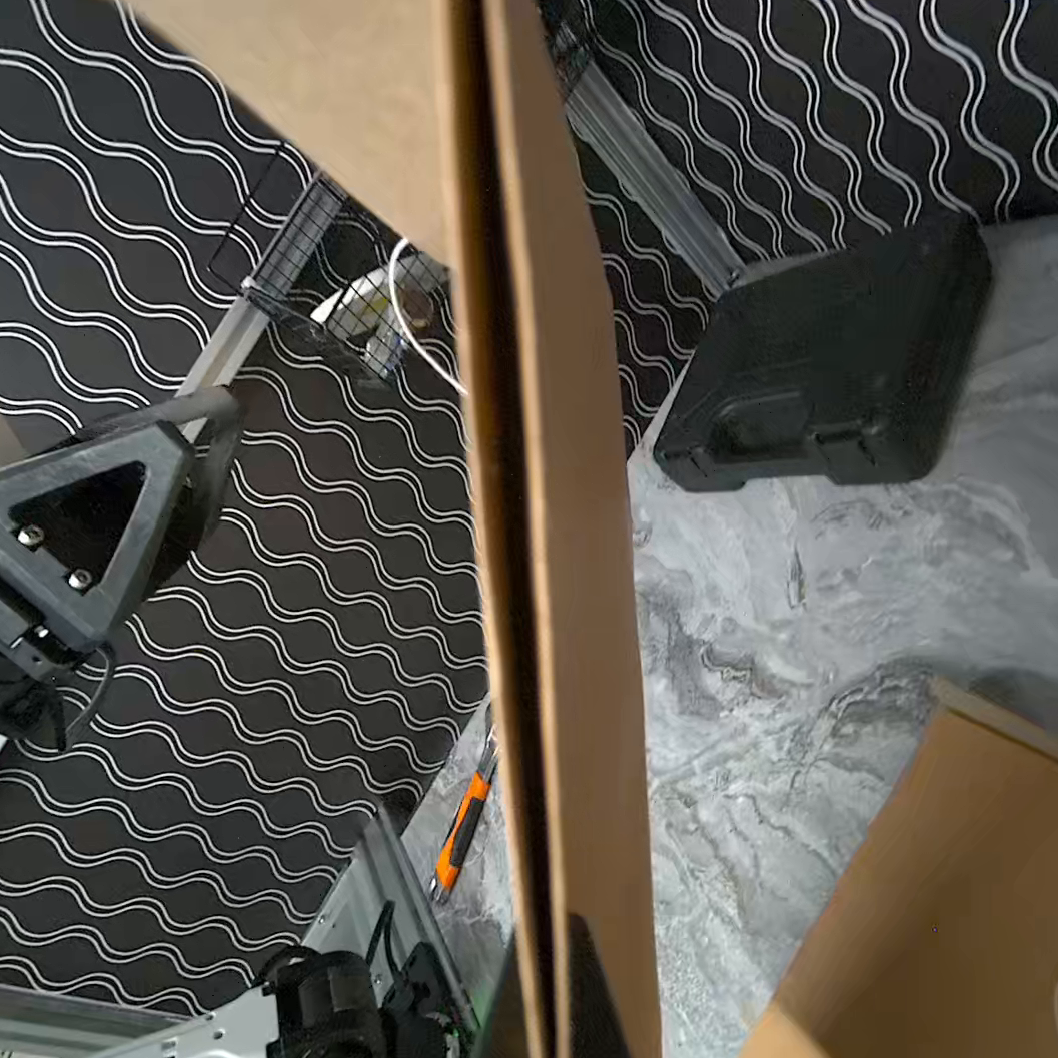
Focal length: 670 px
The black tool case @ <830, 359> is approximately 23 cm in width.
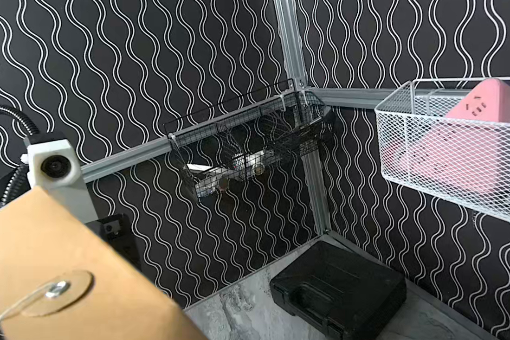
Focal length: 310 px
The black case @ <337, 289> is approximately 23 cm in width.
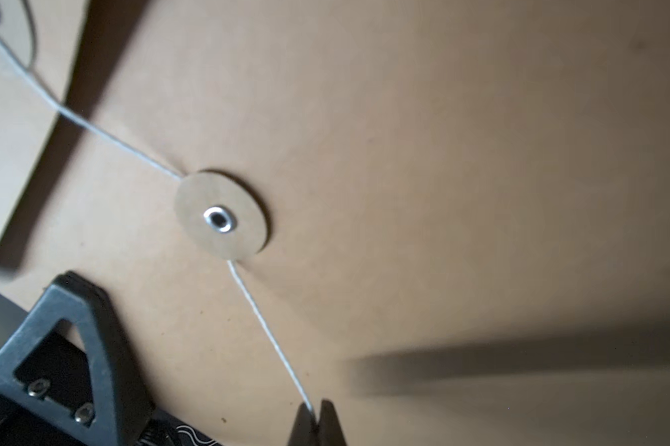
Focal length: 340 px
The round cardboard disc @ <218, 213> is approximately 2 cm in width.
